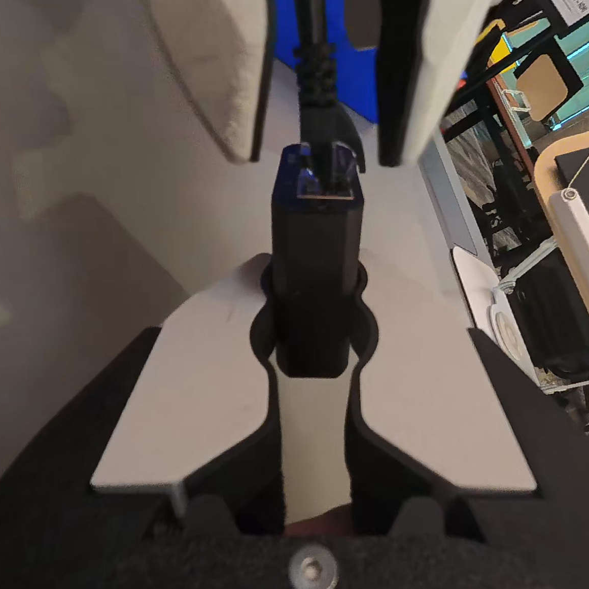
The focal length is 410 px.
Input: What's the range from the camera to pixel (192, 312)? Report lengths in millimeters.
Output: 100 mm.
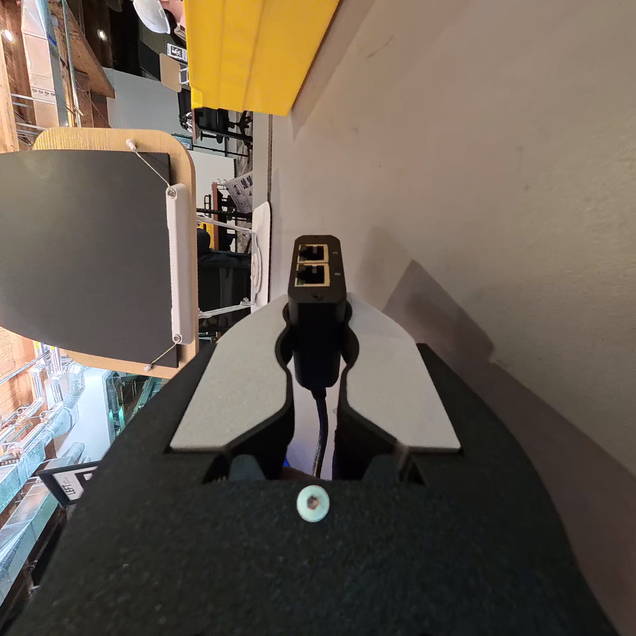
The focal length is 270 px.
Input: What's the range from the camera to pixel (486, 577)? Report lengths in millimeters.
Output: 41 mm.
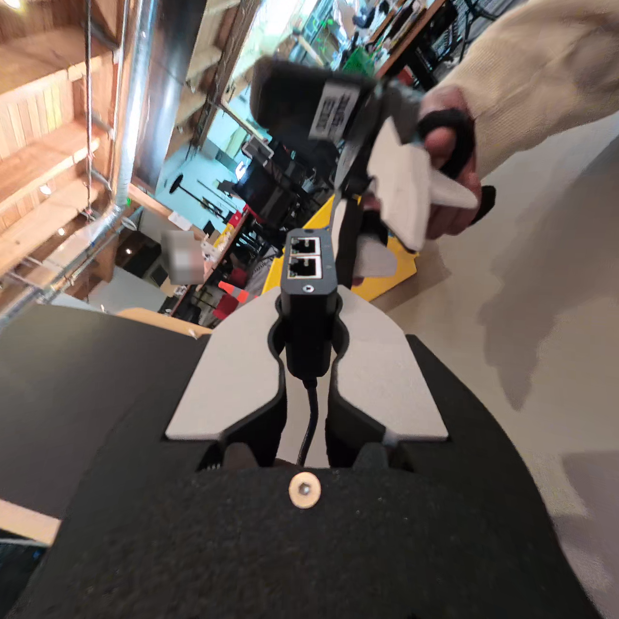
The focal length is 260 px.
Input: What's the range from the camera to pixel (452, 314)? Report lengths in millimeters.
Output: 275 mm.
